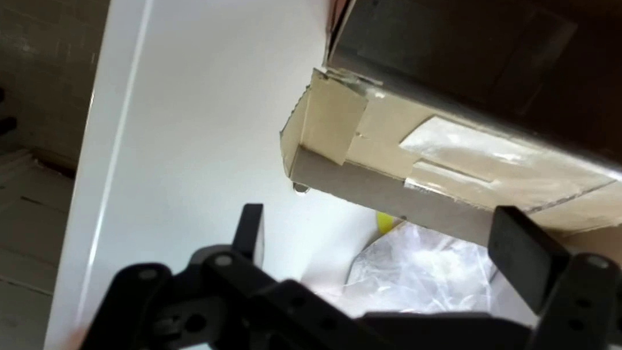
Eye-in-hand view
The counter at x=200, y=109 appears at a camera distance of 0.449 m.
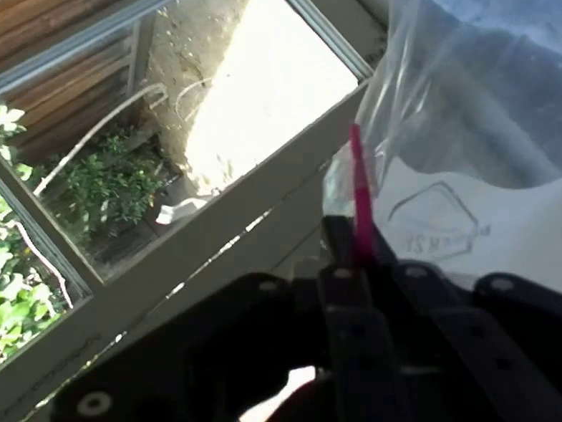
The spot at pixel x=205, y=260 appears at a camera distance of 0.525 m.
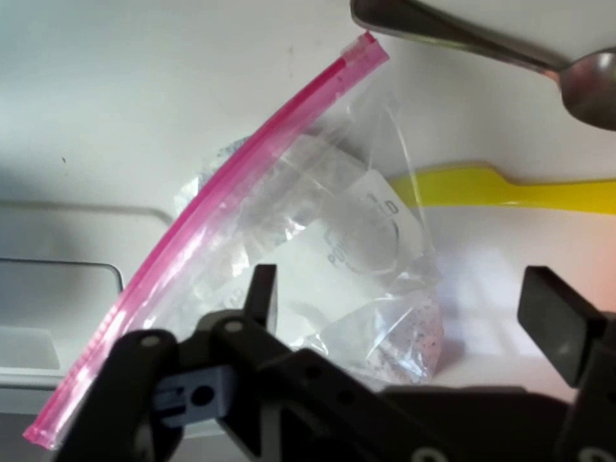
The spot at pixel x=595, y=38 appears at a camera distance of 0.231 m.
